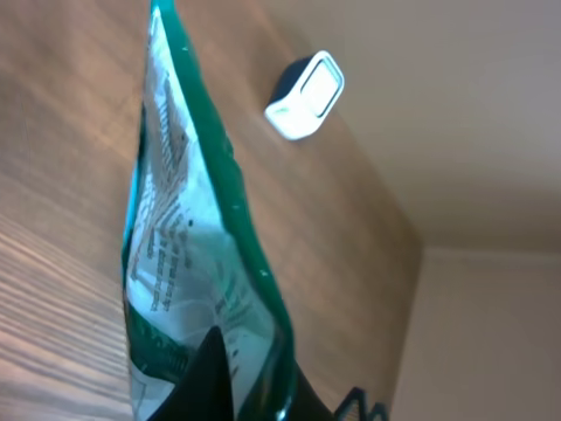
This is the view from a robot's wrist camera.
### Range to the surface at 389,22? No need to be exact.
roughly 61 centimetres

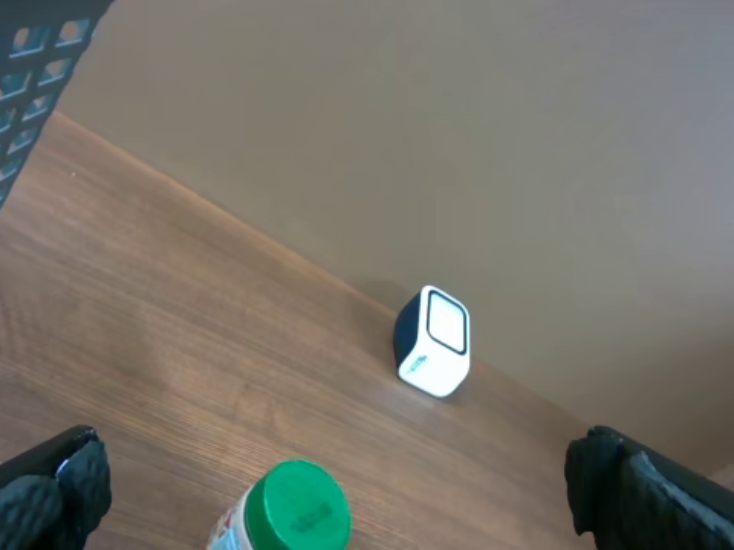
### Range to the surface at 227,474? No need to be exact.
roughly 39 centimetres

